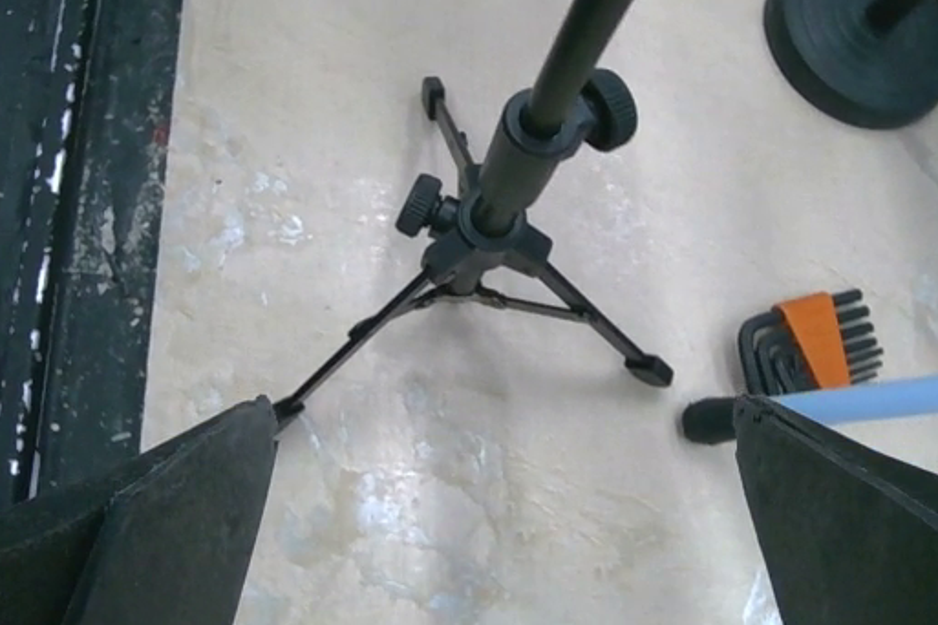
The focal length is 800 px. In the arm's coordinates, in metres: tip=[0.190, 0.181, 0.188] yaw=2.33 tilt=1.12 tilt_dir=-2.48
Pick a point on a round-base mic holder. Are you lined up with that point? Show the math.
Round-base mic holder: pixel (871, 77)
Where the gripper would land if lowered vertically: (412, 481)
Error right in the picture: about 0.227 m
Error up in the picture: about 0.198 m
Picture right, in the arm's axes = (cos(yaw), sin(yaw)) = (cos(2.33), sin(2.33)) = (-0.688, 0.725)
Picture up, in the arm's axes = (-sin(yaw), cos(yaw)) = (-0.725, -0.688)
Move = error right * picture right + error up * picture up = 0.227 * (-0.688, 0.725) + 0.198 * (-0.725, -0.688) = (-0.300, 0.028) m
Goal = tip + move = (0.190, 0.181) + (-0.300, 0.028) = (-0.110, 0.209) m
Length of the move = sqrt((-0.300)^2 + 0.028^2) = 0.301 m
Lined up (within 0.02 m)? 0.301 >= 0.02, so no
